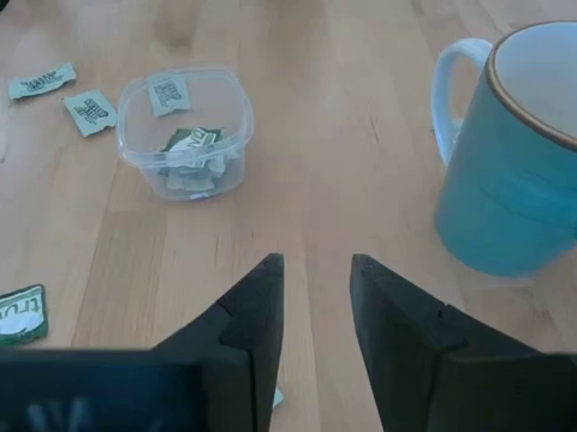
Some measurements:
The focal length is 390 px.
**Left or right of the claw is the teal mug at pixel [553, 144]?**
Right, I think.

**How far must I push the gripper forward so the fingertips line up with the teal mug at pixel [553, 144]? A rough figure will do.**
6 centimetres forward.

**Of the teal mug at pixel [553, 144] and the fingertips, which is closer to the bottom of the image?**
The fingertips are nearer the bottom of the image than the teal mug at pixel [553, 144].

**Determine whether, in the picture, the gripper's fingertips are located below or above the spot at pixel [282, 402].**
In the picture, the gripper's fingertips are above the spot at pixel [282, 402].

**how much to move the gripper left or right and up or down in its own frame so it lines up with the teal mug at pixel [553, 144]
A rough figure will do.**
Move 10 centimetres right and 3 centimetres up.

